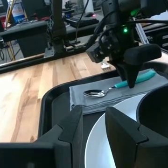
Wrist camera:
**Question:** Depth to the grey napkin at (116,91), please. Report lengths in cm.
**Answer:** Approximately 37.1 cm.

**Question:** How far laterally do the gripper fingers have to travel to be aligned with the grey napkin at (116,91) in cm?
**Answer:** Right: 7.8 cm.

